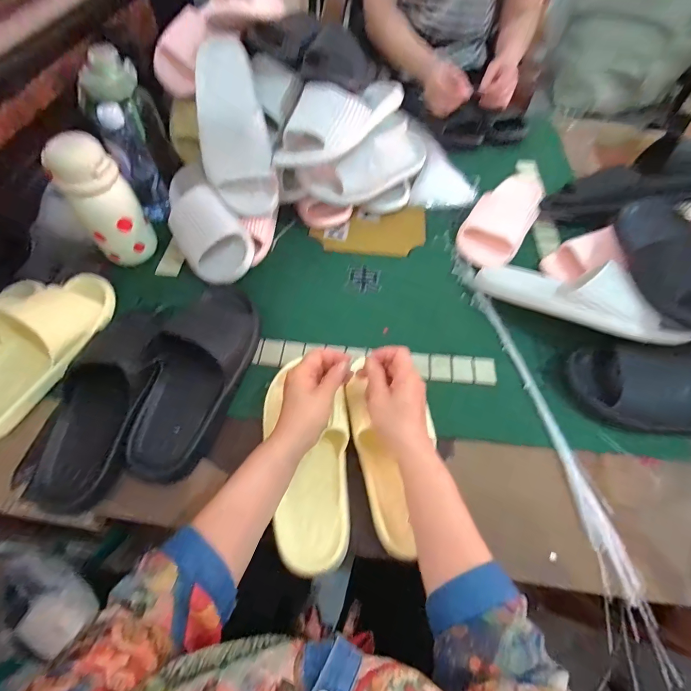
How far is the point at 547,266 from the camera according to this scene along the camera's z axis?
0.587 meters

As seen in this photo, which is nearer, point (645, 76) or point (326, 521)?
point (326, 521)

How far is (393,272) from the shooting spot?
2.029ft

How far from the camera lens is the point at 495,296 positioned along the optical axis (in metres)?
0.565

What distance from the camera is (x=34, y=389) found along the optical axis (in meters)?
0.465

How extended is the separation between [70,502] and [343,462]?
30.7 cm

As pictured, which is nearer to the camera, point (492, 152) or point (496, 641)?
point (496, 641)

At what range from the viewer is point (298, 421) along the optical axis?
0.379m

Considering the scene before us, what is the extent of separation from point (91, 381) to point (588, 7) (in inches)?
111.12

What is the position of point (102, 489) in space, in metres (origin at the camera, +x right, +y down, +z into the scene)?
(-0.278, 0.164, 0.411)

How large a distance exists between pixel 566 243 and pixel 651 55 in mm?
2146

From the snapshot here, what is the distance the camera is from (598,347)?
18.41 inches

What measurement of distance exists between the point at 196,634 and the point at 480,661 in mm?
232

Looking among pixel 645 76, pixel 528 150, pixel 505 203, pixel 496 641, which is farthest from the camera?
pixel 645 76

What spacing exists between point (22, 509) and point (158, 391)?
0.654 feet

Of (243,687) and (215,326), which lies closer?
(243,687)

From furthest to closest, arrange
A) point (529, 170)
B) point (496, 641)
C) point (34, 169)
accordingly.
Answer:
1. point (529, 170)
2. point (34, 169)
3. point (496, 641)

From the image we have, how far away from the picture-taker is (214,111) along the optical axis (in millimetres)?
560

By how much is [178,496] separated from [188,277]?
0.358 m

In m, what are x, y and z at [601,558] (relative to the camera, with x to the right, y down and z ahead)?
(0.272, 0.226, 0.382)

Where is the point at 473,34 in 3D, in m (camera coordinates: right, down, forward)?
(0.334, -0.814, 0.943)

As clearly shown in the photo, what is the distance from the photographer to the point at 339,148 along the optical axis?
54.2 cm

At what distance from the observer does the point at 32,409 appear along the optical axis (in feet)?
1.544
